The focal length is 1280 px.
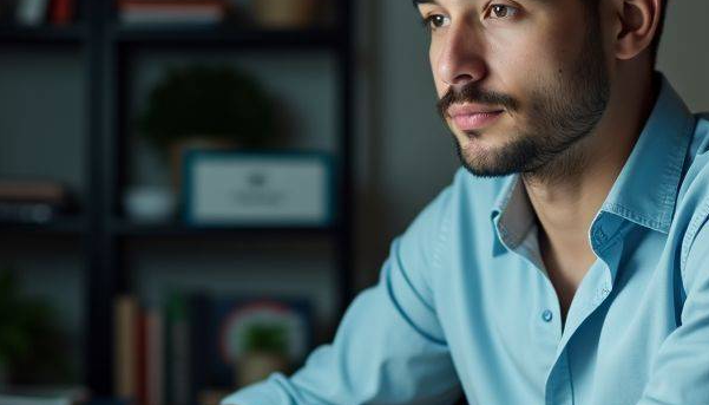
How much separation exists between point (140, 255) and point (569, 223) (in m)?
1.82

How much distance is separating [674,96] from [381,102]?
1.73 metres

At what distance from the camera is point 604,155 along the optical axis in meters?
1.41

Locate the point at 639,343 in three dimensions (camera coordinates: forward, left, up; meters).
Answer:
(1.20, -0.27, -0.13)

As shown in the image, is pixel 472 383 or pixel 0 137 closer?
pixel 472 383

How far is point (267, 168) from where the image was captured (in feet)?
9.15

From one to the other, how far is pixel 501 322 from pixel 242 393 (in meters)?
0.31

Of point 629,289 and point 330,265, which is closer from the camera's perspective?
point 629,289

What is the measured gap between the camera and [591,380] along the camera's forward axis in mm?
1263

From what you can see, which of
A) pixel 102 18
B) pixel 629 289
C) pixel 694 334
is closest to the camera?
pixel 694 334

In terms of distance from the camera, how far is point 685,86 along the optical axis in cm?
312

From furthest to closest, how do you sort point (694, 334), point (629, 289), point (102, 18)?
1. point (102, 18)
2. point (629, 289)
3. point (694, 334)

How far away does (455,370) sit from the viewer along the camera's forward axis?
1.54 metres

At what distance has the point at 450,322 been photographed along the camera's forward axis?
57.6 inches

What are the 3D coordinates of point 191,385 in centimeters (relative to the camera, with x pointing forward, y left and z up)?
(283, 36, -40)

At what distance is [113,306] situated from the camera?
2814mm

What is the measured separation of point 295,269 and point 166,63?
58cm

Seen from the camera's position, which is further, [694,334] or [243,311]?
[243,311]

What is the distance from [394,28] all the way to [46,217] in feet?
3.04

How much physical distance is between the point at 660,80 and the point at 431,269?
13.5 inches

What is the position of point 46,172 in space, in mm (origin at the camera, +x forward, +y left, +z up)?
(3050, 730, 70)

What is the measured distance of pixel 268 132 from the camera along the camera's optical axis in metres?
2.96

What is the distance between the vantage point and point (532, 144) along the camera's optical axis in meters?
1.35
